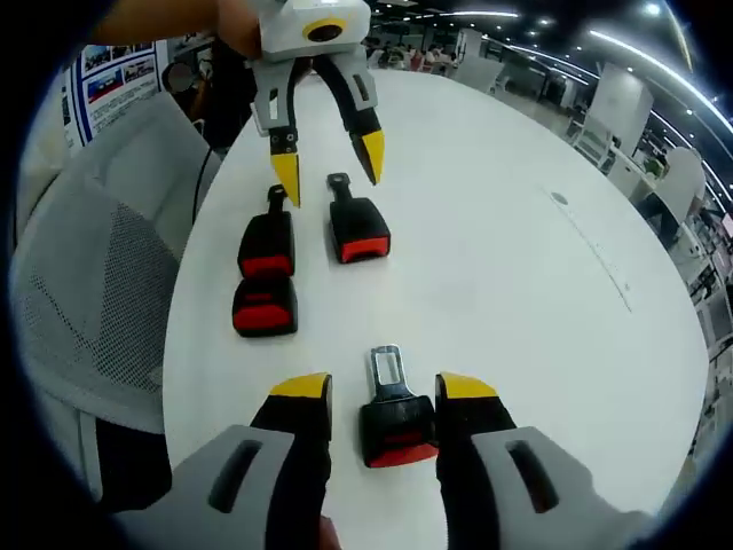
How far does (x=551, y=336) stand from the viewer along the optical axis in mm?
201

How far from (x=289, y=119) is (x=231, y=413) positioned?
23.0cm

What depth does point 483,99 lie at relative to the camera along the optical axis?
0.762m

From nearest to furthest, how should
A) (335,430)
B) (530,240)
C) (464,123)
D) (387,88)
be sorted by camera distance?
(335,430)
(530,240)
(464,123)
(387,88)

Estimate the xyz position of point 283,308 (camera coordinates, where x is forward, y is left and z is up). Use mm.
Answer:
(167, 65, -25)

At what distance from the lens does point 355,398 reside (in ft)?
0.527

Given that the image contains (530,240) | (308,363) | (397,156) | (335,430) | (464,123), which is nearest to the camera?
(335,430)

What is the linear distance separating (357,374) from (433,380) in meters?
0.059

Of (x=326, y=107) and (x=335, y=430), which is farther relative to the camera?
(x=326, y=107)

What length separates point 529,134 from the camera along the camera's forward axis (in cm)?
54.8

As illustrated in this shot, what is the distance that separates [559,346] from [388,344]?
0.608ft

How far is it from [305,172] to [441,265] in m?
0.238

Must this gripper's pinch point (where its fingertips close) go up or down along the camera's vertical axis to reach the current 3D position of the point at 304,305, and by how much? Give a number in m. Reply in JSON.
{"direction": "up", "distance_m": 0.035}

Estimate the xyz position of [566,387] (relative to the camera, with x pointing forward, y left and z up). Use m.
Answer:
(0.165, -0.193, -0.114)

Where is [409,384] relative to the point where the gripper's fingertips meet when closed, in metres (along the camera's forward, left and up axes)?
(0.044, -0.023, -0.022)

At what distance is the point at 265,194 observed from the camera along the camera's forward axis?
29.5 cm

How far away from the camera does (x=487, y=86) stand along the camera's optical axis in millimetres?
959

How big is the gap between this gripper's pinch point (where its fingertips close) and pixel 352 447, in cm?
6.3

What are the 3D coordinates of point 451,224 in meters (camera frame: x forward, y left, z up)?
(0.286, -0.097, 0.062)

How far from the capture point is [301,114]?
49.7 centimetres

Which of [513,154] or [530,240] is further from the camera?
[513,154]

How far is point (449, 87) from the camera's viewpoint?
813mm

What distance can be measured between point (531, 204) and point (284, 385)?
1.385 feet

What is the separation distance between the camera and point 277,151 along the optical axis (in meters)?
0.163

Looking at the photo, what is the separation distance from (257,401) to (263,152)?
397 mm

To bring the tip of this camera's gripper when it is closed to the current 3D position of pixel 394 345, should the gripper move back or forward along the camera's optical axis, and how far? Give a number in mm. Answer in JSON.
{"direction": "forward", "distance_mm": 58}
